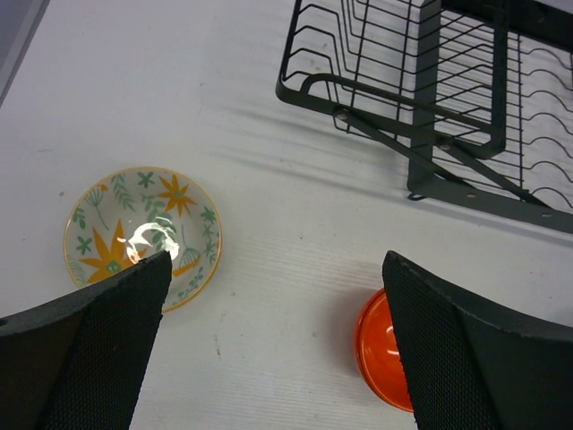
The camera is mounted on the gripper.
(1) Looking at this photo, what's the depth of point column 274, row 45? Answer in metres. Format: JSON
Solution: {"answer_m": 0.419}
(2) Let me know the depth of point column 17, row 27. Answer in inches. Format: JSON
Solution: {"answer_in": 14.3}
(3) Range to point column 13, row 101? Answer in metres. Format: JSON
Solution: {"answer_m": 0.344}
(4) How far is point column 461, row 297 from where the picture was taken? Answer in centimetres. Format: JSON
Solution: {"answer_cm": 9.3}
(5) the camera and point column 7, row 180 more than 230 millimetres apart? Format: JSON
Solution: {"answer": true}
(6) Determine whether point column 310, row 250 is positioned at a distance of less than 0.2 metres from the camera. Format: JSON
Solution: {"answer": false}
